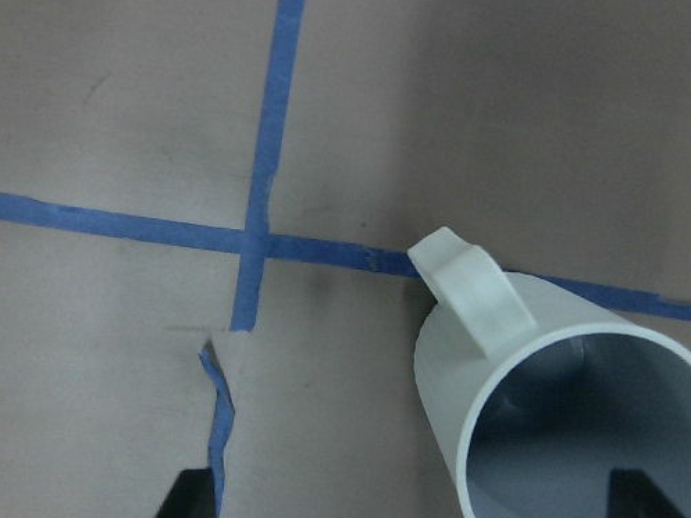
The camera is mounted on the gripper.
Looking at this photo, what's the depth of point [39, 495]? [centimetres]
27.4 cm

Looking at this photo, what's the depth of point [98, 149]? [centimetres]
25.3 cm

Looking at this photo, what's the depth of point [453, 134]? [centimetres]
26.0 cm

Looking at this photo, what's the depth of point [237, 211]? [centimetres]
26.0 cm

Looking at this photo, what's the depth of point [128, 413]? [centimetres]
27.1 cm

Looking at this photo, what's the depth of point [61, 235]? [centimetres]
25.7 cm

